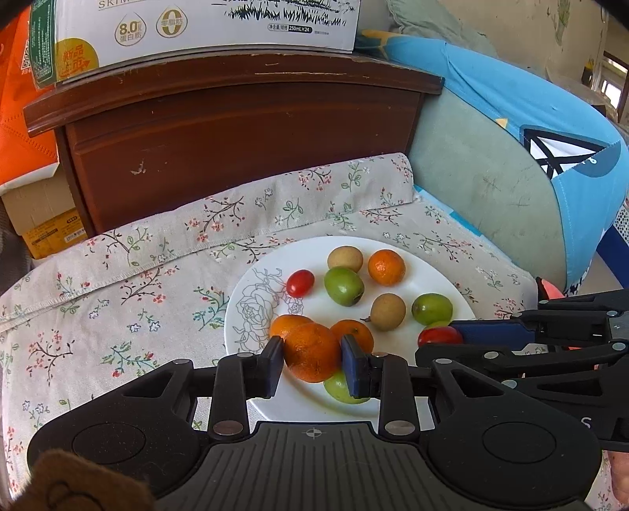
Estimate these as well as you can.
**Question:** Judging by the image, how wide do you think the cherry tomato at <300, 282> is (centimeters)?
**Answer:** 2.0 cm wide.

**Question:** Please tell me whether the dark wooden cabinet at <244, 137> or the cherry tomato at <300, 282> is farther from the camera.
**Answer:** The dark wooden cabinet is further.

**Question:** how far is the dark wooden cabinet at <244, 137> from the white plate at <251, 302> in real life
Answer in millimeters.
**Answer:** roughly 164 mm

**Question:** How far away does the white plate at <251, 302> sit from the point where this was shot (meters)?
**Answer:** Looks like 0.214 m.

